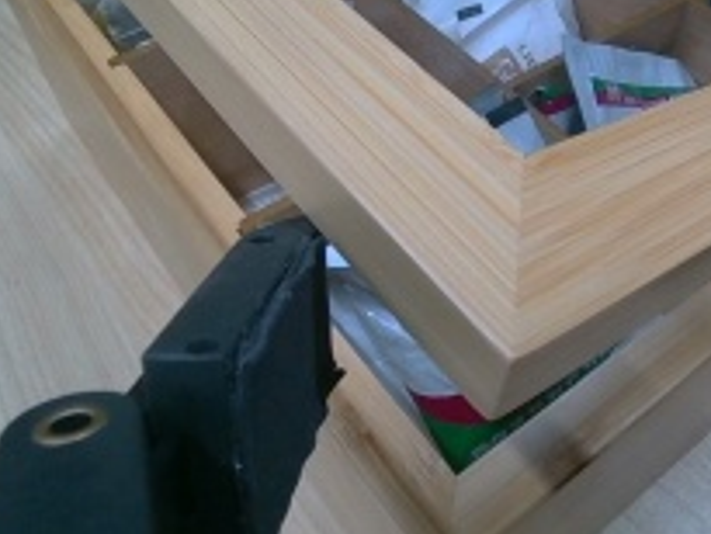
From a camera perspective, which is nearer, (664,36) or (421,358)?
(421,358)

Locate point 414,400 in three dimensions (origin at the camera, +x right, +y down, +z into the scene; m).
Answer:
(0.013, 0.027, 0.157)

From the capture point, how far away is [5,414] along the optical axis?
228 millimetres

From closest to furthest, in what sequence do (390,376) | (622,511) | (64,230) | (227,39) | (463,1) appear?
(227,39)
(390,376)
(622,511)
(463,1)
(64,230)

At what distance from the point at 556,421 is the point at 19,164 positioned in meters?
0.227

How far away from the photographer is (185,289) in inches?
9.51

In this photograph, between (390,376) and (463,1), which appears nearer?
(390,376)

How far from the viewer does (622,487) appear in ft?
0.542

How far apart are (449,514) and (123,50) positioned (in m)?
0.146

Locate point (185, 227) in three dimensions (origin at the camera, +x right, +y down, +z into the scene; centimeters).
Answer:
(-3.8, -1.0, 18.3)

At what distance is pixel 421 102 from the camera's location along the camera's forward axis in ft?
0.367

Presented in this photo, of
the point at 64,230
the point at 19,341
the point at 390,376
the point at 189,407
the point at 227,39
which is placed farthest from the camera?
the point at 64,230

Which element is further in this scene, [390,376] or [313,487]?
[313,487]

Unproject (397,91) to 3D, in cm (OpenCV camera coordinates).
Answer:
(0.6, -2.7, 11.4)

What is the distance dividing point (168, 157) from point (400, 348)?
68 millimetres

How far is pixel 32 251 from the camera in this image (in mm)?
262

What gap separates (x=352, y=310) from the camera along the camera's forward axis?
16.3cm

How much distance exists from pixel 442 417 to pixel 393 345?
18 millimetres

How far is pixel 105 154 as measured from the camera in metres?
0.238

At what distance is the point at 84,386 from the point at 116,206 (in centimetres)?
6.8

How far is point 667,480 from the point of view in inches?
7.67

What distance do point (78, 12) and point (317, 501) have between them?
144 millimetres

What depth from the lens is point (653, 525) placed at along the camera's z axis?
0.189 meters
